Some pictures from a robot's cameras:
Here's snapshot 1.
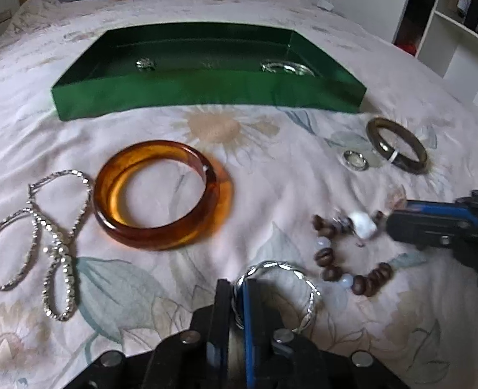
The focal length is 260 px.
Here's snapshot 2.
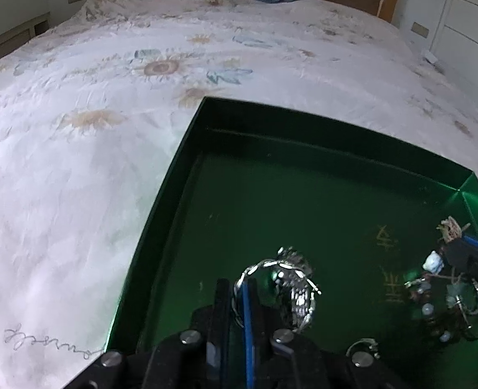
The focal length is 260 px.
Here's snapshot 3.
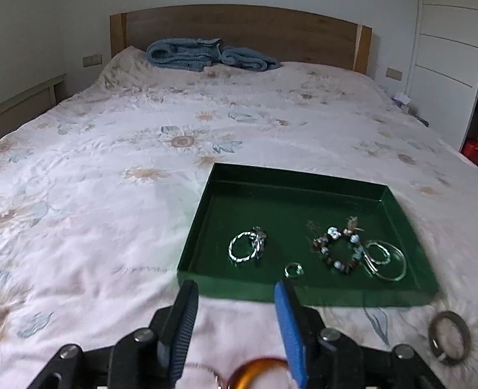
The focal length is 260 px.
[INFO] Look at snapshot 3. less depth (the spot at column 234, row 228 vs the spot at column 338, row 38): The spot at column 234, row 228
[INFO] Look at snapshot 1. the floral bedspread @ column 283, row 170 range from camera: 6.6in
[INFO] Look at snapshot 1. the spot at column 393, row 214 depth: 5.0in
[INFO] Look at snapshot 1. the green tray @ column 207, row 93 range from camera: 8.1in
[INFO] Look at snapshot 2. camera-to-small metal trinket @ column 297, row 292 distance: 4.7in
